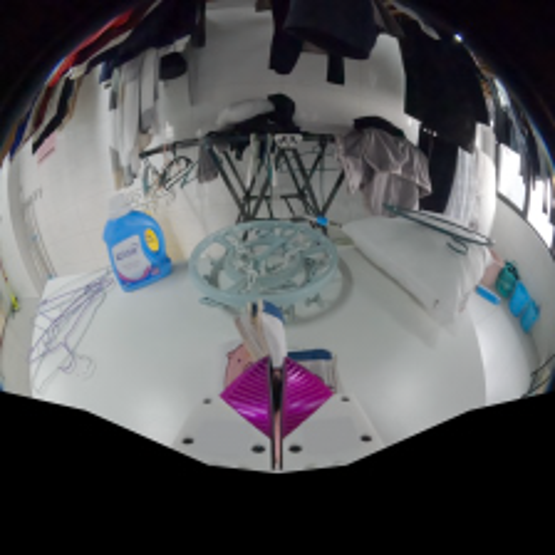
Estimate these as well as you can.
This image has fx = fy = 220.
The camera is 30.0 cm above the table.
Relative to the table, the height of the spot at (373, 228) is 10.7 cm.
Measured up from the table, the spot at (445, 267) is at 11.4 cm.
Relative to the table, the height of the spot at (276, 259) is 4.3 cm.
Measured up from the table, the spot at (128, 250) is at 10.5 cm.
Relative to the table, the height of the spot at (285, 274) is 4.2 cm.
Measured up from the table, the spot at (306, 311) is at 0.0 cm.
